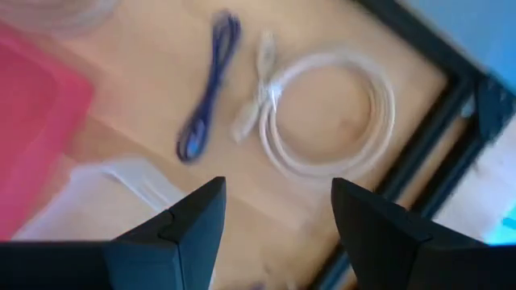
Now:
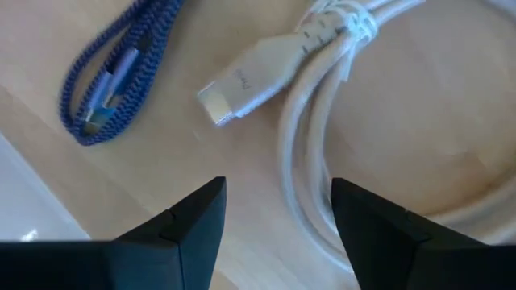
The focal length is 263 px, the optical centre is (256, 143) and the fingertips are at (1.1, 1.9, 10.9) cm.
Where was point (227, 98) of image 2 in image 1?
[238, 130]
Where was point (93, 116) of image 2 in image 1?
[190, 151]
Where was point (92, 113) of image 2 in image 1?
[189, 150]
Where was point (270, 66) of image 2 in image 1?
[250, 111]
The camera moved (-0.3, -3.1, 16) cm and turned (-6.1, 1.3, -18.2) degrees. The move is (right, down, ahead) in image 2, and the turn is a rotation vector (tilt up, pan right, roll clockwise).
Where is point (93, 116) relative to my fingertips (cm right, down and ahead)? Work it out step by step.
Match in image 1: (190, 151)
Lens distortion: small
Corrected for the turn = (190, 151) rotated by (6.1, -1.3, 18.2) degrees = (189, 101)
Shift in x = 189 - 93 = 96 px
Pixels from centre = 189 - 256 = -67 px
Depth = (focal length · move right - pixels from centre · move ahead) / shift = (263 · (-0.3) - (-67) · 16) / 96 = (-78.9 - (-1072)) / 96 = 993.1 / 96 = 10.3 cm
Right of the camera = (x - centre x) · depth / focal length = (93 - 256) · 10.3 / 263 = -6.4 cm
Down from the camera = (y - centre y) · depth / focal length = (116 - 143) · 10.3 / 263 = -1.1 cm
Offset = (right, down, depth) - fingertips = (-6.4, -1.1, 10.3) - (1.1, 1.9, 10.9) = (-7.5, -3.0, -0.6) cm
Between the fingers? no
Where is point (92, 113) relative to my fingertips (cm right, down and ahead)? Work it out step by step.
Match in image 1: (189, 150)
Lens distortion: small
Corrected for the turn = (189, 150) rotated by (6.1, -1.3, 18.2) degrees = (188, 100)
Shift in x = 188 - 92 = 96 px
Pixels from centre = 188 - 256 = -68 px
Depth = (focal length · move right - pixels from centre · move ahead) / shift = (263 · (-0.3) - (-68) · 16) / 96 = (-78.9 - (-1088)) / 96 = 1009.1 / 96 = 10.5 cm
Right of the camera = (x - centre x) · depth / focal length = (92 - 256) · 10.5 / 263 = -6.5 cm
Down from the camera = (y - centre y) · depth / focal length = (113 - 143) · 10.5 / 263 = -1.2 cm
Offset = (right, down, depth) - fingertips = (-6.5, -1.2, 10.5) - (1.1, 1.9, 10.9) = (-7.6, -3.1, -0.4) cm
Between the fingers? no
